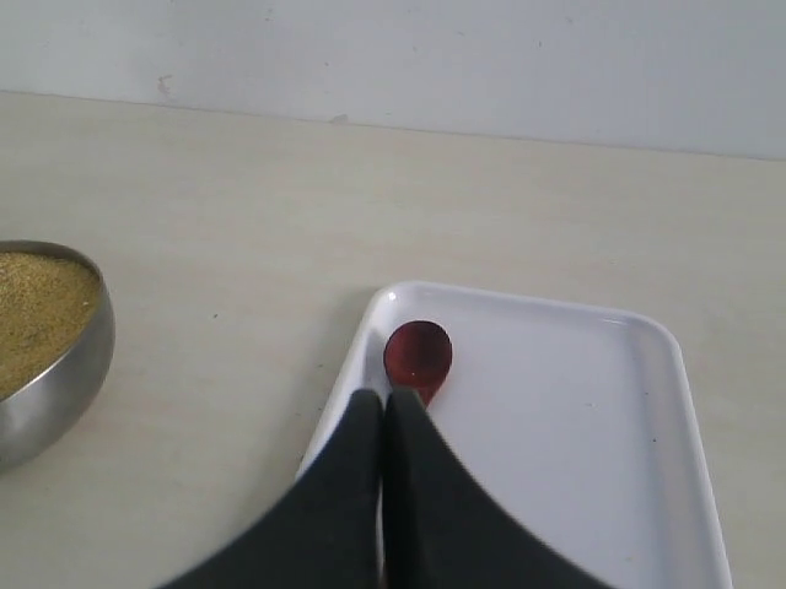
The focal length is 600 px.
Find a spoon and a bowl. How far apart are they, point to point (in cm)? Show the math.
Spoon: pixel (418, 355), depth ≈ 37.0 cm
Bowl: pixel (62, 381), depth ≈ 28.2 cm
Difference across the image ≈ 16.9 cm
Depth difference = 37.0 - 28.2 = 8.8 cm
Total distance = √(difference across the image² + depth difference²) = √(16.9² + 8.8²) = 19.1 cm
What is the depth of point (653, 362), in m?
0.376
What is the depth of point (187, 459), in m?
0.326
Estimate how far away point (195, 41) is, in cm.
67.3
